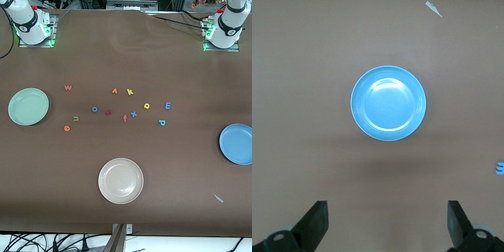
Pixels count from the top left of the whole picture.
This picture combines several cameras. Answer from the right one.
How far are the fingers' ends from the blue plate seen at x=388, y=103 (centimeters)? Just the number.

41

